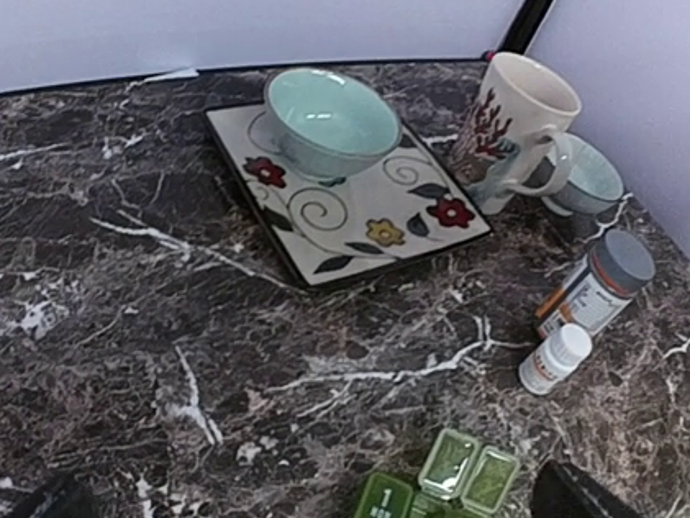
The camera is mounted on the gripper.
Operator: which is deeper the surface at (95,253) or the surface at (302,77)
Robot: surface at (302,77)
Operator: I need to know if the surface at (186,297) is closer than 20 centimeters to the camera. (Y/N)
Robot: N
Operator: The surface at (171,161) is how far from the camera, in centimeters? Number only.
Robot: 45.5
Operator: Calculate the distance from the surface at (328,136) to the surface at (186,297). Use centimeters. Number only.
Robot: 19.7
